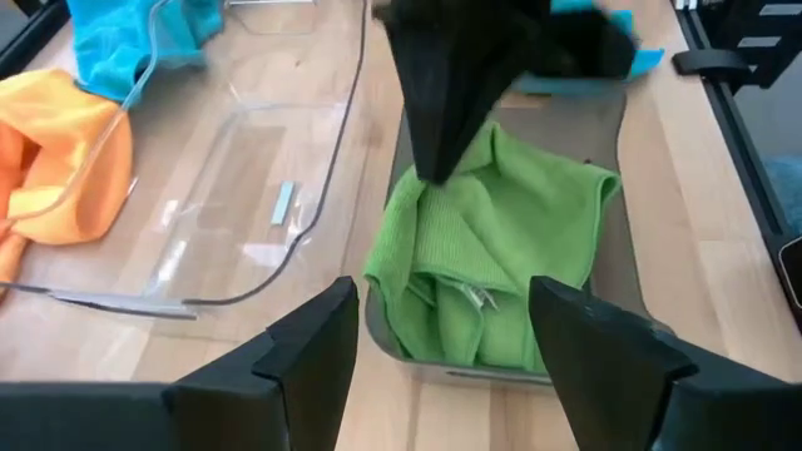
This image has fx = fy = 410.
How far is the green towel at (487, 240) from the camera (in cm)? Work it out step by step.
Actual size: about 14.8 cm
Opposite edges: (437, 361), (527, 146)
Size in pixels = sqrt((527 - 437)^2 + (361 - 146)^2) = 233 px
Depth = focal length * actual size / size in pixels = 410 * 14.8 / 233 = 26.0 cm
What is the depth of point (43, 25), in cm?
50.1
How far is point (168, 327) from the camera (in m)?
0.289
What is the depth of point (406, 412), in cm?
24.7
